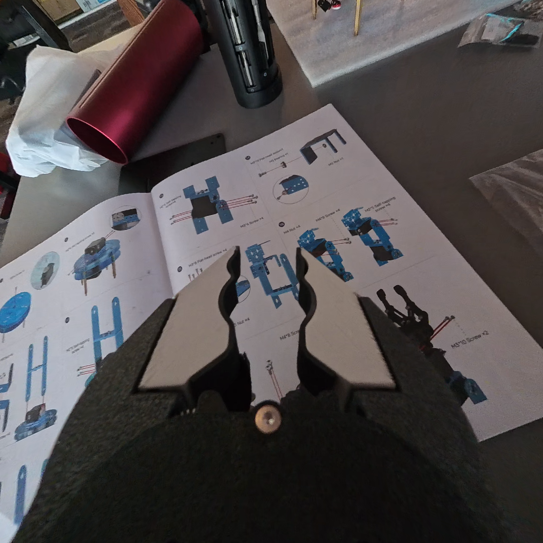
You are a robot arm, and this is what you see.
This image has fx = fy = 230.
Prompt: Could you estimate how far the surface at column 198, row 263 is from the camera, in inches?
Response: 7.7 in

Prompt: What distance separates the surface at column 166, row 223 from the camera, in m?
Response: 0.218 m

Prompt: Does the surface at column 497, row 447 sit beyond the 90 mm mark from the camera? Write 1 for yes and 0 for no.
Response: 1

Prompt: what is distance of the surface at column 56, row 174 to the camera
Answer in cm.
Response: 29.9 cm

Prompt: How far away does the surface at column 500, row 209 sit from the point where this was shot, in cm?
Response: 16.3 cm

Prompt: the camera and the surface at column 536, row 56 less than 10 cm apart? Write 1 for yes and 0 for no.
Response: 0

